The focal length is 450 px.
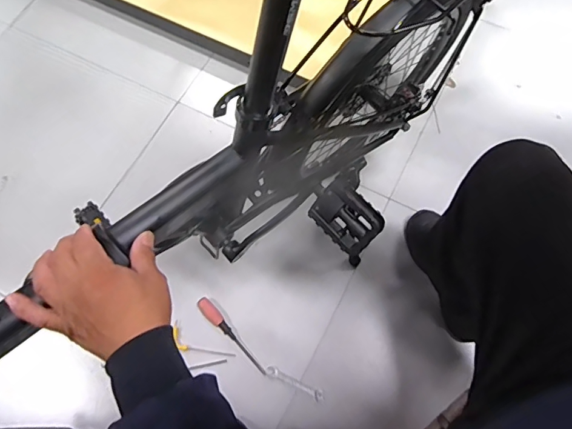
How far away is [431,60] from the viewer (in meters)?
0.894

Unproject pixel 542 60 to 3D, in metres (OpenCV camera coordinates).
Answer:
(0.634, -0.380, 1.058)

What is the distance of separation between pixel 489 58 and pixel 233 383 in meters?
0.975

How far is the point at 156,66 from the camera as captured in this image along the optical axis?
1172mm

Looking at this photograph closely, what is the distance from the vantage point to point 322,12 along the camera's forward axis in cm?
106.5

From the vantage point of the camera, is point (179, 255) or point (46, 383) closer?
point (179, 255)

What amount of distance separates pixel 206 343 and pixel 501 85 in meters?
0.943

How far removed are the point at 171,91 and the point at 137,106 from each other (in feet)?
0.313

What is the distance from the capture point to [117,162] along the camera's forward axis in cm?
111.9

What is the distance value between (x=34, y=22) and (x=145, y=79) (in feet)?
1.181

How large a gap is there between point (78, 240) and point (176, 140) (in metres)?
0.641

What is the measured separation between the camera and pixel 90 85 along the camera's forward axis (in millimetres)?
1158

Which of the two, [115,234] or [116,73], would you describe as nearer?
[115,234]

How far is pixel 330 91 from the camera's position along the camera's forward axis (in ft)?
1.979

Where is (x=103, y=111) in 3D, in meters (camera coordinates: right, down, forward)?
(-0.465, -0.265, 1.147)

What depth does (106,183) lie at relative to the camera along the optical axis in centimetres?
109.3

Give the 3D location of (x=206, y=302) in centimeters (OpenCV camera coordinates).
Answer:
(-16.4, 18.4, 95.6)

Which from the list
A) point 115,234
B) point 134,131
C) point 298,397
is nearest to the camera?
point 115,234

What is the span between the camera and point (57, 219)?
1.050m

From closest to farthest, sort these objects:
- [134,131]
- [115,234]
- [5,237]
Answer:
1. [115,234]
2. [5,237]
3. [134,131]

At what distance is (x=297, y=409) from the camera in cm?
89.5

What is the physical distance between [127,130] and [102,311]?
824 mm

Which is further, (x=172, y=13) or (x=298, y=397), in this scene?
(x=172, y=13)
